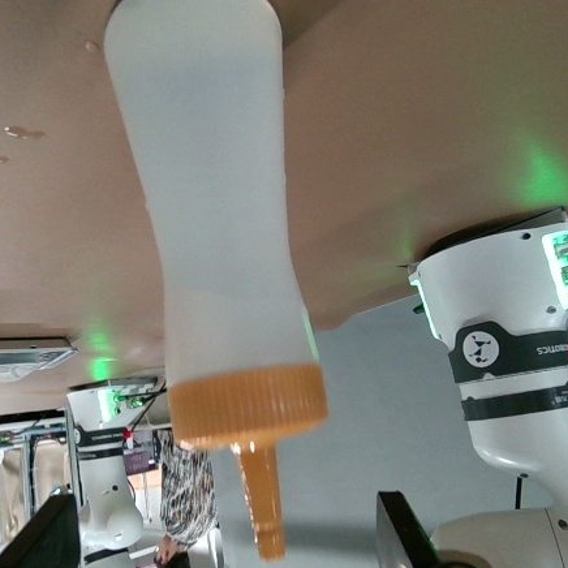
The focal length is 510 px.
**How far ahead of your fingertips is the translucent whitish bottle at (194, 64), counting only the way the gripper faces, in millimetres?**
About 20 millimetres, forward only.

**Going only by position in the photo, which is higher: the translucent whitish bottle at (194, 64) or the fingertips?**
The translucent whitish bottle at (194, 64) is higher in the photo.

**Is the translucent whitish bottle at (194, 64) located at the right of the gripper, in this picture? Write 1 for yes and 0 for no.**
0

